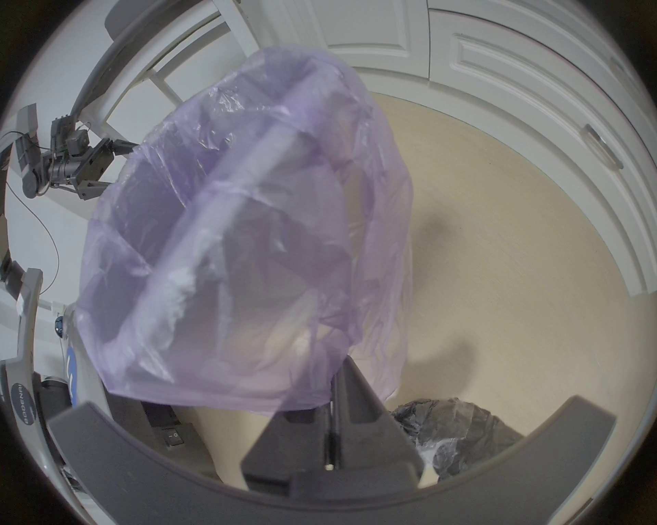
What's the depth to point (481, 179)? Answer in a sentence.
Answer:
It's roughly 24.9 centimetres from the lens.
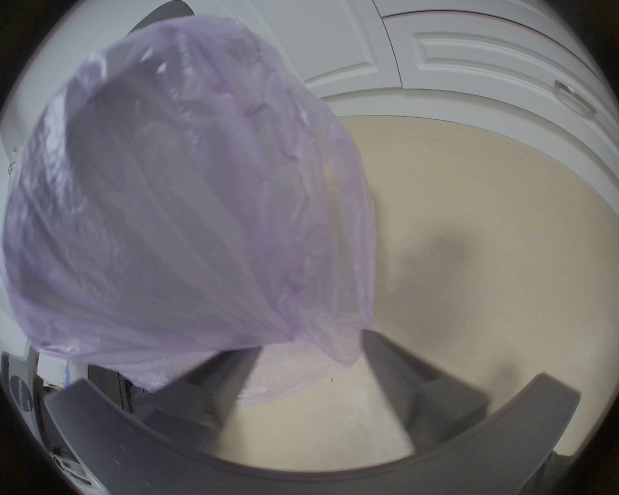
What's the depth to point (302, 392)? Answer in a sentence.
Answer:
It's roughly 16.9 centimetres from the lens.
